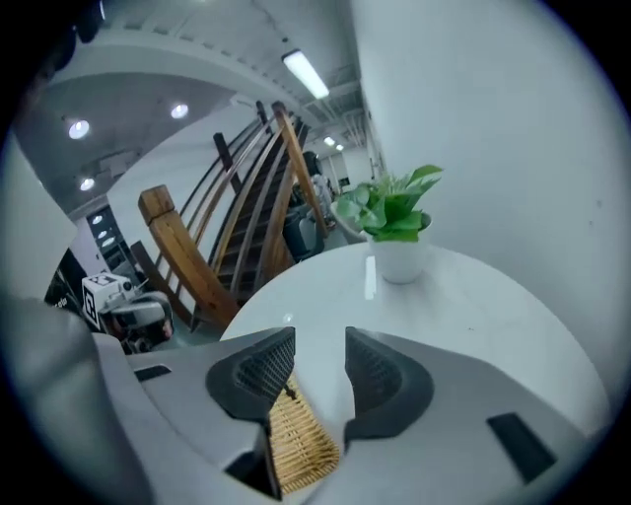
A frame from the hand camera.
Determine the distance from the spot at (441, 284) to the spot at (363, 162). (Unit: mm)
4468 millimetres
Determine the distance from the spot at (386, 331) to the spot at (409, 308). (Unit: mm)
52 millimetres
Determine the distance from the spot at (282, 119) to the spot at (417, 324). (Unit: mm)
2878 millimetres
